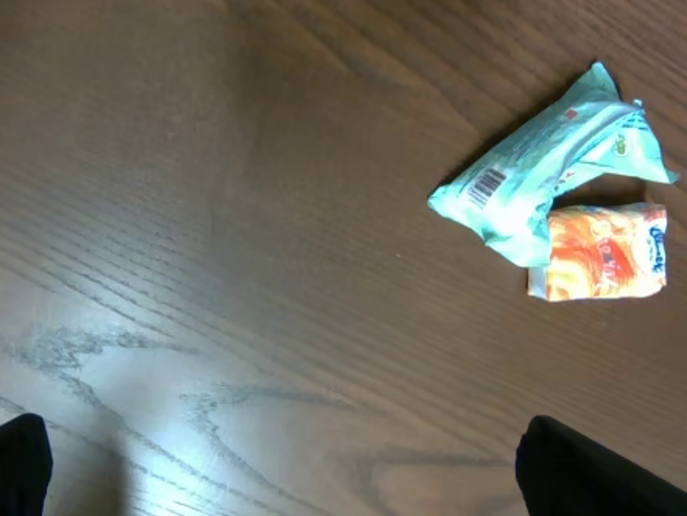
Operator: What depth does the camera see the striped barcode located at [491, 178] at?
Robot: about 27.8 centimetres
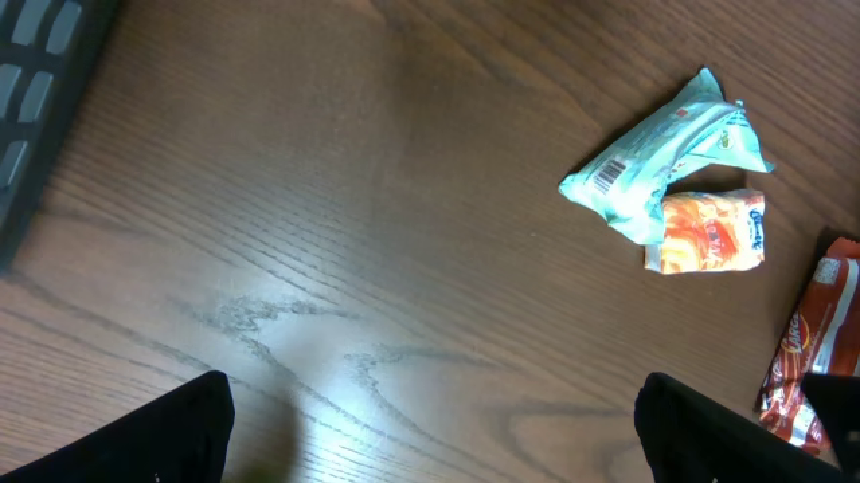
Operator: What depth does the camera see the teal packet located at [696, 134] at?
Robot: about 26.1 centimetres
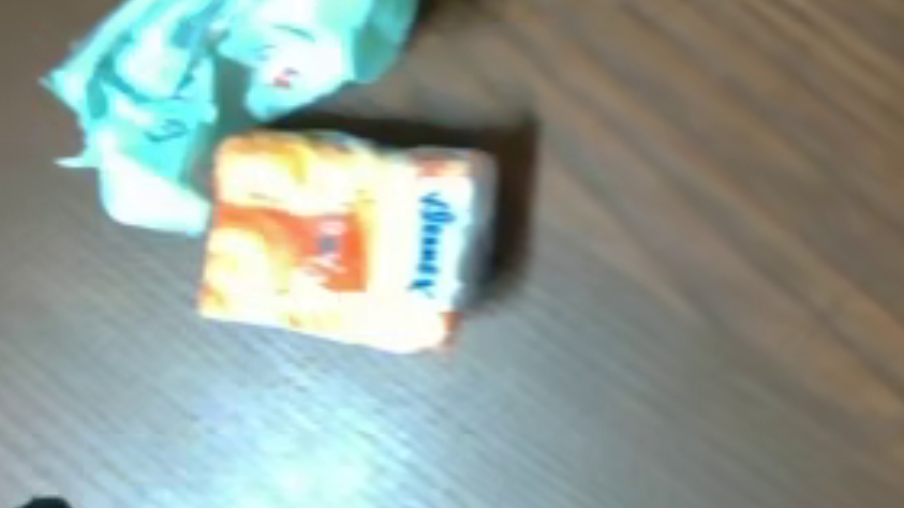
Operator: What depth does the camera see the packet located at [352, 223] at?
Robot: about 27.2 centimetres
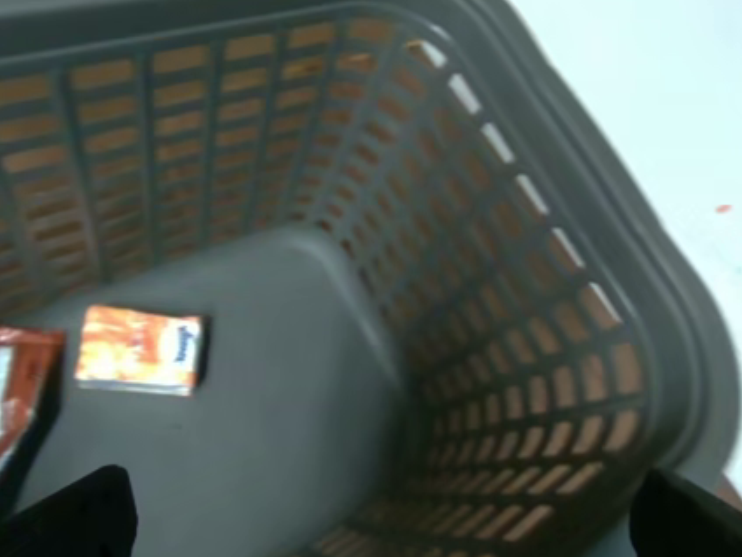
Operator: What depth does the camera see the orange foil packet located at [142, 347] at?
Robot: about 38.2 centimetres
